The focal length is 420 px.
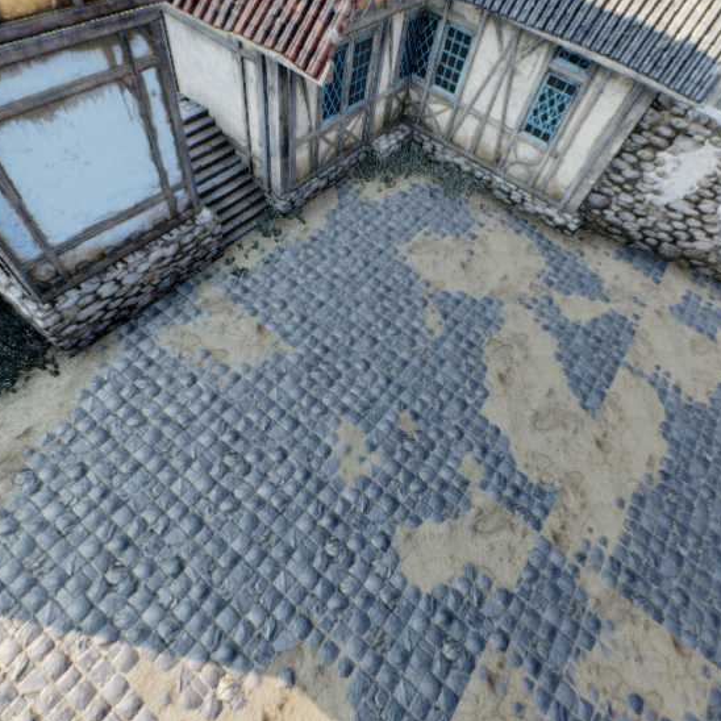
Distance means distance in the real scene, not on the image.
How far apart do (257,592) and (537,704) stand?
3.86m

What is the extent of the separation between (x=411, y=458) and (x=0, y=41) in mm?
6966

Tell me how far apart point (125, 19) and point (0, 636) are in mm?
7364

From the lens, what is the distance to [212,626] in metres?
5.25

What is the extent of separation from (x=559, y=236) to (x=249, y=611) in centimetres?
1018

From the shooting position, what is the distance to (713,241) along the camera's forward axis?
31.9 ft

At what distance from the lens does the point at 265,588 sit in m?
5.55

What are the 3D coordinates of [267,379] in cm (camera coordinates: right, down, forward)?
(-159, 33, 718)

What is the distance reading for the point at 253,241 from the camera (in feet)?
28.2

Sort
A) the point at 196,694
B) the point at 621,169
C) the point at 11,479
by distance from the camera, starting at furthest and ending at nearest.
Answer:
the point at 621,169, the point at 11,479, the point at 196,694

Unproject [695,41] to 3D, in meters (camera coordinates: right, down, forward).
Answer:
(5.59, -5.32, 7.14)

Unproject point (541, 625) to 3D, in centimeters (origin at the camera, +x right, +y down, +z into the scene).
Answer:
(251, 368, 578)

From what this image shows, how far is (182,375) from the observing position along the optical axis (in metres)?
6.99

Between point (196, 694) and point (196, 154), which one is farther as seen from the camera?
point (196, 154)

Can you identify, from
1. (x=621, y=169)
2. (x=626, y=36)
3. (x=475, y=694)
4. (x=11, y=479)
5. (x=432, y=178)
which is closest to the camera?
(x=475, y=694)

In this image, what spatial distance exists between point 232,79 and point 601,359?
8788mm

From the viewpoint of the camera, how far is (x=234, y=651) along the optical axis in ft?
16.9

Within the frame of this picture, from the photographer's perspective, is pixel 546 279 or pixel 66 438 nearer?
pixel 66 438

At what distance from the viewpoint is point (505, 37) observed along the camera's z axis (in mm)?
8699

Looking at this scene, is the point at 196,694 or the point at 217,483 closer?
the point at 196,694

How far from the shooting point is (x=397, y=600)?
18.7ft

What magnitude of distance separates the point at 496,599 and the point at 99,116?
830 cm

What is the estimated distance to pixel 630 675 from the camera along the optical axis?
5614 millimetres
